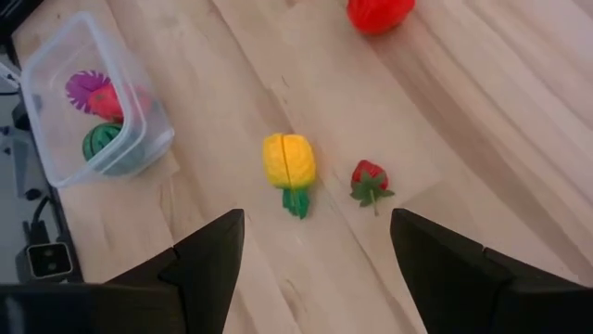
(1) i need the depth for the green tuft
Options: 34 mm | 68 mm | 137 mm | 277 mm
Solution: 277 mm
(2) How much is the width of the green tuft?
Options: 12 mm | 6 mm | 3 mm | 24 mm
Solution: 24 mm
